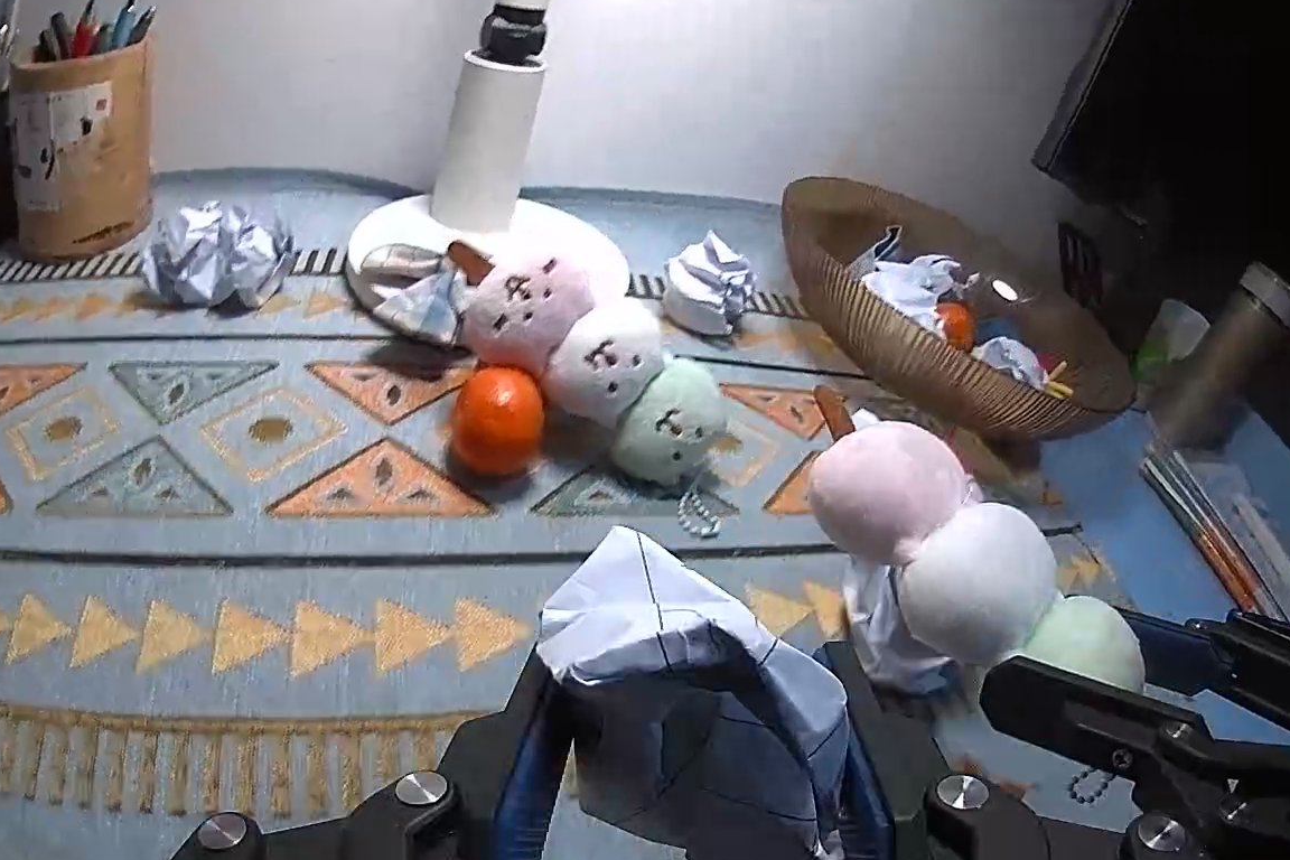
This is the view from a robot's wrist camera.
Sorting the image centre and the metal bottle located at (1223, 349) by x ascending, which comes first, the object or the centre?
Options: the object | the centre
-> the centre
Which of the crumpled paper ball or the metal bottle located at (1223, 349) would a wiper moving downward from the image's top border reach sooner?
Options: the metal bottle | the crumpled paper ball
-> the metal bottle
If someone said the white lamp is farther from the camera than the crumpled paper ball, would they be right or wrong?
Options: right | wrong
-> right
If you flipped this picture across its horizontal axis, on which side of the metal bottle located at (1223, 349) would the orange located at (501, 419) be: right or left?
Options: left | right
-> left
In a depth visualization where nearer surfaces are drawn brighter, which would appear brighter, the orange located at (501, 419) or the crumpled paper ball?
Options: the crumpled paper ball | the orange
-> the crumpled paper ball
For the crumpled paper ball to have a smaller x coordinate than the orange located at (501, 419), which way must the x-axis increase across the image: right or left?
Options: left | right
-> left
